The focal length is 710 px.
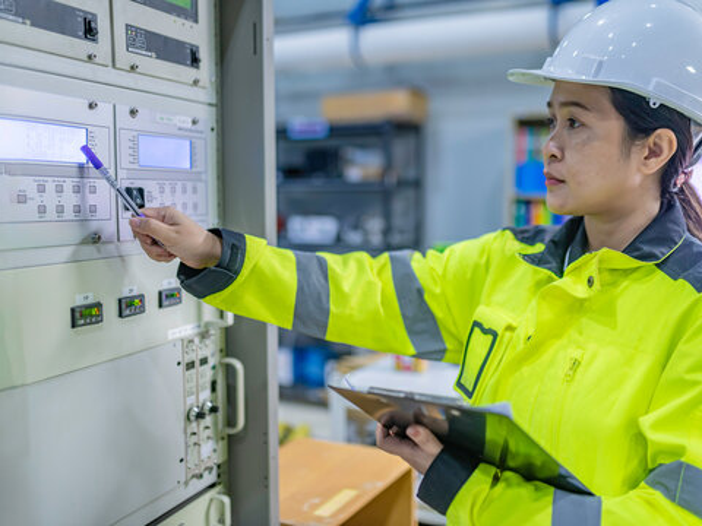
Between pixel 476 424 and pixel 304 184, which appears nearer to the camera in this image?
pixel 476 424

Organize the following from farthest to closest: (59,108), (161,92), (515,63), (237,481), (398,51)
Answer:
1. (515,63)
2. (398,51)
3. (237,481)
4. (161,92)
5. (59,108)

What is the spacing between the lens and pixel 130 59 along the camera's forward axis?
119cm

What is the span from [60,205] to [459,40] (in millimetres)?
3042

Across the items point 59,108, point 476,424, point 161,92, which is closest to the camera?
point 476,424

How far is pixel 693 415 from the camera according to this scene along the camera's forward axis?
0.93 metres

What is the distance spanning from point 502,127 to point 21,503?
14.3ft

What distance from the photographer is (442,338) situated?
1.40m

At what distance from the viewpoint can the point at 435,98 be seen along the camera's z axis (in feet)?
16.8

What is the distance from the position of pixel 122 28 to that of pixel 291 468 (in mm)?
1241

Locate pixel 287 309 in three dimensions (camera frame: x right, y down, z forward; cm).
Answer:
(-12, 9, 130)

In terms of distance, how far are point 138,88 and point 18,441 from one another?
61 cm

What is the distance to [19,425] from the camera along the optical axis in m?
1.02

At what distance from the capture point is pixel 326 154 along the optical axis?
4997 millimetres

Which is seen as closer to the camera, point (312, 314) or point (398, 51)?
point (312, 314)

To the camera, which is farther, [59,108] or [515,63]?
[515,63]

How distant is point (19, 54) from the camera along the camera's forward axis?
99 centimetres

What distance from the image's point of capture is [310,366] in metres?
5.07

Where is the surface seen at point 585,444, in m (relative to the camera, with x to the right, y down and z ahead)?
(0.34, 0.26, 1.04)

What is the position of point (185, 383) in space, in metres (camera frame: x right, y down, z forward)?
(-0.33, 0.24, 1.39)

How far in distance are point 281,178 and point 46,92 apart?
13.2 ft

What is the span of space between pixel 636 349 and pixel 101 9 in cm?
99

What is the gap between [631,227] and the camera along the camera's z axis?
1.18m
